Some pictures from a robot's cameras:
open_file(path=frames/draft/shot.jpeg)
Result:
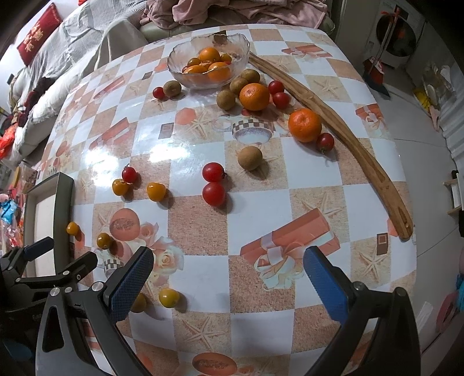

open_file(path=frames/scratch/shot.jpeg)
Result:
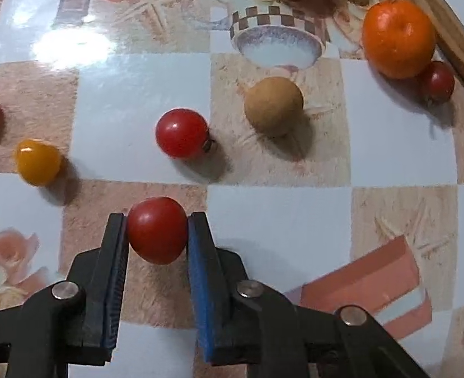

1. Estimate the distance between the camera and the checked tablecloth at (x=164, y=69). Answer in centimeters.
Somewhere near 15.5cm.
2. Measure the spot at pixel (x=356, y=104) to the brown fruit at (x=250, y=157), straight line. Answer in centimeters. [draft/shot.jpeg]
Around 20.3cm.
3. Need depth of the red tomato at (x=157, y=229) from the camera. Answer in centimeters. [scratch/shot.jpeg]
Close to 10.9cm.
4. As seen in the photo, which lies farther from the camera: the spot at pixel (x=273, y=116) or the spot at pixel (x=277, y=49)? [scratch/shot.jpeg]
Probably the spot at pixel (x=277, y=49).
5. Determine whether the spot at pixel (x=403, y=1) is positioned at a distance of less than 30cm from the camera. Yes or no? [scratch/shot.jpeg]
Yes.
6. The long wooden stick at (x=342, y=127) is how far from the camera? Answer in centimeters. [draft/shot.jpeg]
17.5cm or so.
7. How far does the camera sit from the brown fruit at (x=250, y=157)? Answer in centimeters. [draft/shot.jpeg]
The depth is 17.2cm.
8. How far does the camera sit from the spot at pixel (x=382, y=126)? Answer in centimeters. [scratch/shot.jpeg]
The depth is 15.7cm.
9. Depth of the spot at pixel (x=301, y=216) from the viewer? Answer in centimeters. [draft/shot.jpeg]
About 17.0cm.
